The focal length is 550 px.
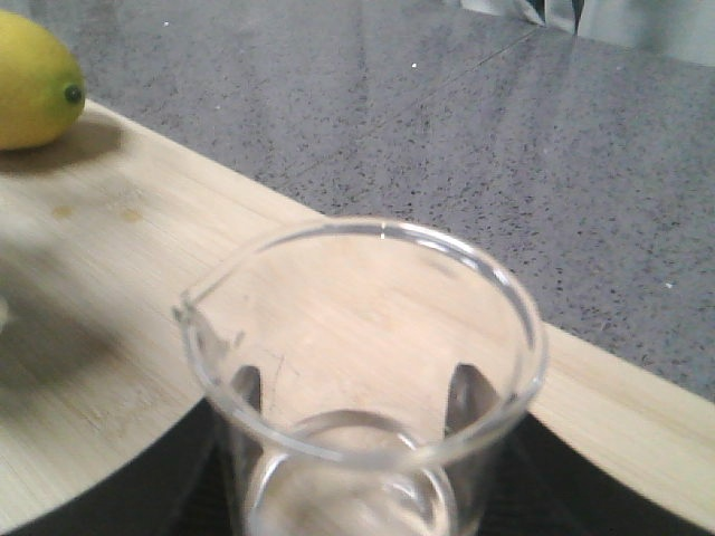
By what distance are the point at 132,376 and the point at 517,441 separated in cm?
12.5

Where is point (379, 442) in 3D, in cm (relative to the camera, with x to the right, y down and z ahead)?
(0.5, 5.1, 15.0)

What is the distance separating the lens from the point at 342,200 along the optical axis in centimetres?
27.0

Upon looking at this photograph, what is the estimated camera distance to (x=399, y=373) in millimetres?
172

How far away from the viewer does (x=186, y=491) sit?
71mm

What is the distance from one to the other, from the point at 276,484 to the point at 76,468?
0.187ft

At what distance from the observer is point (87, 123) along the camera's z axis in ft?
0.948

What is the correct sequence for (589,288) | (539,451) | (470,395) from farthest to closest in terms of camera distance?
1. (589,288)
2. (470,395)
3. (539,451)

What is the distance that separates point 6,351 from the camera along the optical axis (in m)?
0.174

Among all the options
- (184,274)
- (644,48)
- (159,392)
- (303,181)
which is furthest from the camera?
(644,48)

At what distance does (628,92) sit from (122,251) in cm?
32.6

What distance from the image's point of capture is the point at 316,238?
21.1cm

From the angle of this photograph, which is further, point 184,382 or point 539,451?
point 184,382

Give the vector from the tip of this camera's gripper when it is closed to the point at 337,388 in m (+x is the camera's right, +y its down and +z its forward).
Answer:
(-0.008, 0.009, 0.051)

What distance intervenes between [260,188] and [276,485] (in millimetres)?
147

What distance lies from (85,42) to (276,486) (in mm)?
419

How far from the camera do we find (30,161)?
25.9cm

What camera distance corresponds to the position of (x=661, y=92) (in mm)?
363

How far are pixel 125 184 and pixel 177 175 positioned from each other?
2.2 cm

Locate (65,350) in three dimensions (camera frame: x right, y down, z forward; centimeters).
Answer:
(-9.4, 3.0, 17.5)

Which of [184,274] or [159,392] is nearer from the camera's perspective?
[159,392]

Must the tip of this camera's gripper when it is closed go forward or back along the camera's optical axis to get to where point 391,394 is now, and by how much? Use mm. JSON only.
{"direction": "forward", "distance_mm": 48}

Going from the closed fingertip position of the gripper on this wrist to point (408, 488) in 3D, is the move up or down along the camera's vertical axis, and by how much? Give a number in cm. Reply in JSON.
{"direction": "down", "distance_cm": 2.4}

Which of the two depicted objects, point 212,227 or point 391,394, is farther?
point 212,227

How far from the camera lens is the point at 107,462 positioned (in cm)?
14.5

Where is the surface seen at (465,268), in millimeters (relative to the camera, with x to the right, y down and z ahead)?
(40, 5, 210)

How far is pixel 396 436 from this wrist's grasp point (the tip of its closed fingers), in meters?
0.041
